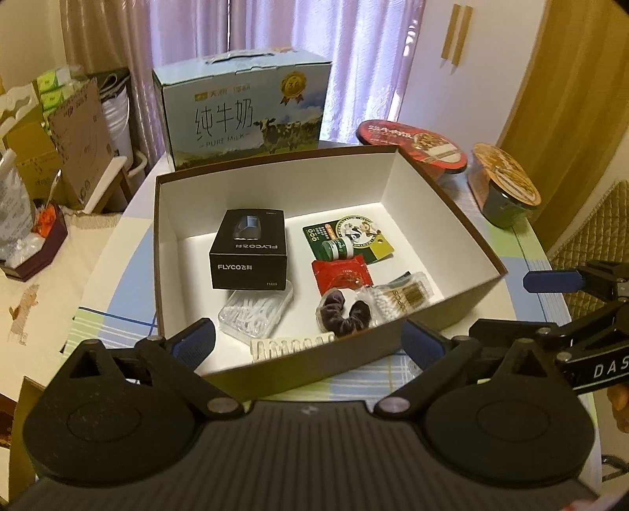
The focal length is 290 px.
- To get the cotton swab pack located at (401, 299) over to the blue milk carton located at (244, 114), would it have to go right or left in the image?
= left
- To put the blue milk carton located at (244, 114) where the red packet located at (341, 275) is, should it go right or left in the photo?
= right
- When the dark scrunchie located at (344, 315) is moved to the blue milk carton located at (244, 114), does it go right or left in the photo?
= left
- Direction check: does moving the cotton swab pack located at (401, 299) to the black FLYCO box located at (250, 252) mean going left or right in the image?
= left
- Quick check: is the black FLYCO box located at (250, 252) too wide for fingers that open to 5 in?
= No.
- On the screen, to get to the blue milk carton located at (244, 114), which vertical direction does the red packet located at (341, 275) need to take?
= up
